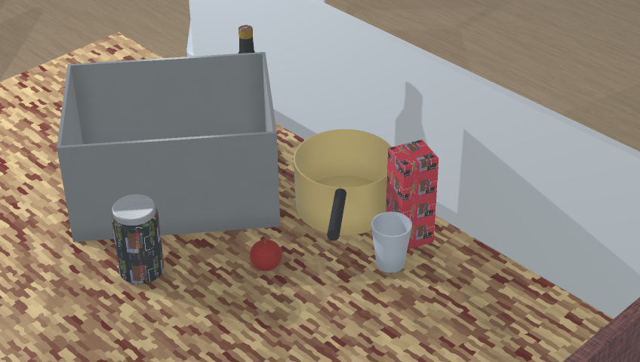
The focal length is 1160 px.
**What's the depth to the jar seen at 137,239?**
2.06 metres

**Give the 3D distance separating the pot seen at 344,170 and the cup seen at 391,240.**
0.33 metres

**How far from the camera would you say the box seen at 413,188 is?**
2.12 metres

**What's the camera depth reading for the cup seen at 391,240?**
2.09 metres

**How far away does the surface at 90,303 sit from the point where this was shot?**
2.09 metres

